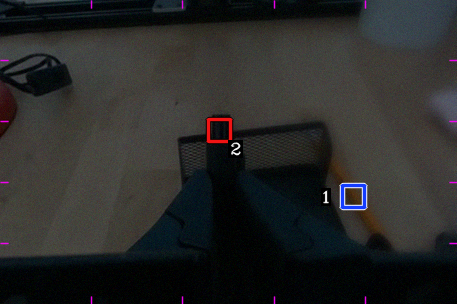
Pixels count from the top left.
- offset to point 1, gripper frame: right 106mm, down 74mm, forward 109mm
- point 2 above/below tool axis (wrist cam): up 17mm
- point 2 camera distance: 107mm
